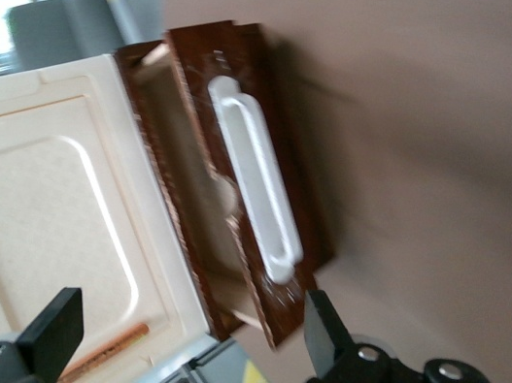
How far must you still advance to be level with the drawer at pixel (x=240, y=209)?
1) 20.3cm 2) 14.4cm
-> 1)
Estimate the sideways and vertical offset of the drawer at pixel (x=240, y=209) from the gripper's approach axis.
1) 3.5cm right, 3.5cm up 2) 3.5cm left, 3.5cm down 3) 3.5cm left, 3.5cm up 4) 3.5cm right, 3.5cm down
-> 4)
